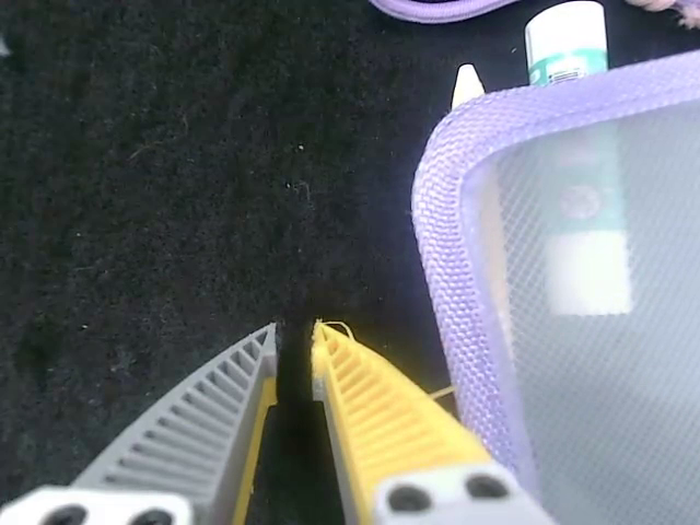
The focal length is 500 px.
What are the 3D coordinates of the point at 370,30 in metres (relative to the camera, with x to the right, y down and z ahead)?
(0.010, -0.071, 0.158)

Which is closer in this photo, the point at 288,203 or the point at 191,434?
the point at 191,434

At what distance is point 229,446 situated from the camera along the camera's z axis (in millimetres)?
90

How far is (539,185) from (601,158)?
0.062 ft

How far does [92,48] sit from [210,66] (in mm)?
37

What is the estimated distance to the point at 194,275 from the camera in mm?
152

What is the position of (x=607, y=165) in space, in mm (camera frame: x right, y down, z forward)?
(79, -26, 146)

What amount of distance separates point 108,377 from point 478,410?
0.355 ft

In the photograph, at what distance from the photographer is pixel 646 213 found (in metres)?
0.15

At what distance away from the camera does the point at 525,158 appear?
0.476 feet

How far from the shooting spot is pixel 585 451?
148mm

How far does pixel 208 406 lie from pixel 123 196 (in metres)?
0.08

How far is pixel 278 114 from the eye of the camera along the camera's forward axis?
6.13 inches

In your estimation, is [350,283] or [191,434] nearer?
[191,434]

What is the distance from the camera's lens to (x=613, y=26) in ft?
0.50

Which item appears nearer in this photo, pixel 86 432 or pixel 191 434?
pixel 191 434

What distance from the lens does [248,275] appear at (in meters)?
0.15
